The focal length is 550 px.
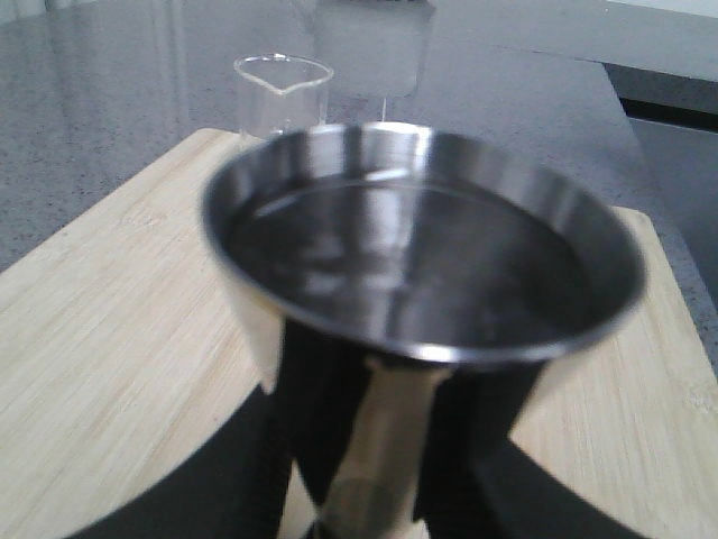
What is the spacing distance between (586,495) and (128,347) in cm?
15.5

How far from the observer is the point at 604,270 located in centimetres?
8.8

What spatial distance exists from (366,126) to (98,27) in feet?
1.960

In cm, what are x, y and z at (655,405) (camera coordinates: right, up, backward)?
(10.4, -5.6, -19.7)

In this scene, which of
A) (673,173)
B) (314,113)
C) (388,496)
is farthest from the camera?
(673,173)

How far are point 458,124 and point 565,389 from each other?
1.025ft

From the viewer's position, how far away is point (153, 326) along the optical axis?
205 millimetres

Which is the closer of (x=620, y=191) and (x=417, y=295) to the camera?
(x=417, y=295)

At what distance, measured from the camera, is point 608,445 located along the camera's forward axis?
180mm

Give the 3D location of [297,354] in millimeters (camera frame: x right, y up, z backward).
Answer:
(-7, -12, -61)

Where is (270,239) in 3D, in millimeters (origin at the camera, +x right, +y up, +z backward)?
(-16, 1, -100)

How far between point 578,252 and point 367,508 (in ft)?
0.178

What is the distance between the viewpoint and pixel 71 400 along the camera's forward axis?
0.573 feet

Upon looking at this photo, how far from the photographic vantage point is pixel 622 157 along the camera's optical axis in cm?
44.4

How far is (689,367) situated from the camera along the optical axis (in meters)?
0.215

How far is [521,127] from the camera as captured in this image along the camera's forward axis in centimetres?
47.9

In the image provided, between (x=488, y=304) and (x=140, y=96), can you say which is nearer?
(x=488, y=304)

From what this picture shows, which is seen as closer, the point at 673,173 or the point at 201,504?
the point at 201,504

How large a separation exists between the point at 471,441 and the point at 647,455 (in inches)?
5.56

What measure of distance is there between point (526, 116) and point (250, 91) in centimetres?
31.7

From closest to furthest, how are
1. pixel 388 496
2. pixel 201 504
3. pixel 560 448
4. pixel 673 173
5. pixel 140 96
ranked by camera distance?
pixel 201 504 < pixel 388 496 < pixel 560 448 < pixel 140 96 < pixel 673 173

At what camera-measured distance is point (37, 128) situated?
0.375 metres

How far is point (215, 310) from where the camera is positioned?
0.216 metres
